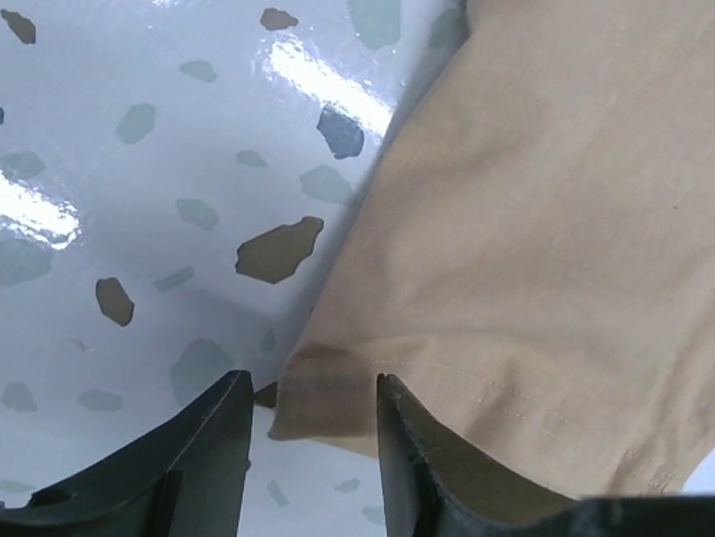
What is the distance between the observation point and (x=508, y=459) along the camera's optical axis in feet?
0.65

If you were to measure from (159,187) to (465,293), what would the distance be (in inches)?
3.77

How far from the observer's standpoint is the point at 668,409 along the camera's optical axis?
21.8 centimetres

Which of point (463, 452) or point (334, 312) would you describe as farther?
point (334, 312)

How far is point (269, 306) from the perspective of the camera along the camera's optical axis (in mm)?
158

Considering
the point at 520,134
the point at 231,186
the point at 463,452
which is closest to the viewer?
the point at 463,452

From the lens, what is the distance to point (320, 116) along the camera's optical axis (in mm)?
148

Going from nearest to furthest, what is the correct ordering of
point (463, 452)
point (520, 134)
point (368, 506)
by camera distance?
point (463, 452)
point (520, 134)
point (368, 506)

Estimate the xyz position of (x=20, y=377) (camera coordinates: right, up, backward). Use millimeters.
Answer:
(-89, -29, -143)

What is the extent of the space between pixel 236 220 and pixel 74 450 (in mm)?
80

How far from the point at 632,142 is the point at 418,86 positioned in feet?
0.25

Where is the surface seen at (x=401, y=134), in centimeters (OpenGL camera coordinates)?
(1.2, 3.7, -15.6)

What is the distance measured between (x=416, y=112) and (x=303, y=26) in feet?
0.12

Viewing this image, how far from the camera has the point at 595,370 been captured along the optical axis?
201 millimetres

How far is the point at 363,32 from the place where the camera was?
146 millimetres

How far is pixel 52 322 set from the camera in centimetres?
14.1

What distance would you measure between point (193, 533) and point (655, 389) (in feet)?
0.62

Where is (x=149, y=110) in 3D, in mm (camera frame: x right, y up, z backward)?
(-51, 38, -135)

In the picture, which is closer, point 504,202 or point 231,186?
point 231,186

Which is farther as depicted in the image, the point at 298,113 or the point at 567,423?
the point at 567,423

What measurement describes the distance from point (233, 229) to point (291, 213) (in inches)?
0.64

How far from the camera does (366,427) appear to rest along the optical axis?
0.17 metres

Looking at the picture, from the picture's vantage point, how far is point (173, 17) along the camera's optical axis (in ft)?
0.43
